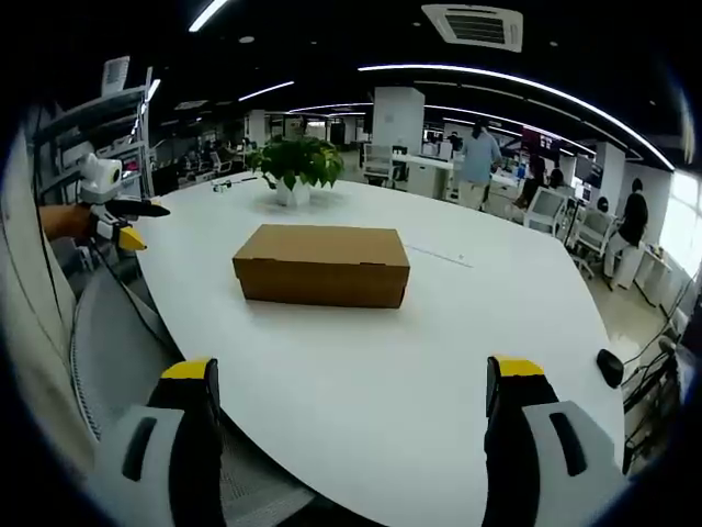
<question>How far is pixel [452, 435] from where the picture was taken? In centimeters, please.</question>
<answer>20.1</answer>
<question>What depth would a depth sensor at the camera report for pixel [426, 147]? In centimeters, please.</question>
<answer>510.3</answer>
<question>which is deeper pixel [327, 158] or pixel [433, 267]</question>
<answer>pixel [327, 158]</answer>
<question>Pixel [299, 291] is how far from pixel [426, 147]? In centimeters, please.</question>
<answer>583.4</answer>
